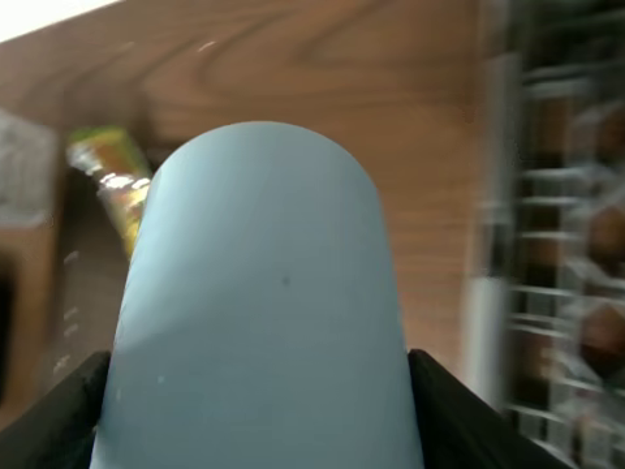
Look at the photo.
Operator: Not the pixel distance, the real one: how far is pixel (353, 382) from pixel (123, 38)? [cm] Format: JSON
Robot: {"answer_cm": 48.5}
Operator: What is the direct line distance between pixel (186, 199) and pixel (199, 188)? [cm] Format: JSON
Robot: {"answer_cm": 0.4}
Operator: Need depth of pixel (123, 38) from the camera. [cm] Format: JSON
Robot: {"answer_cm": 43.7}
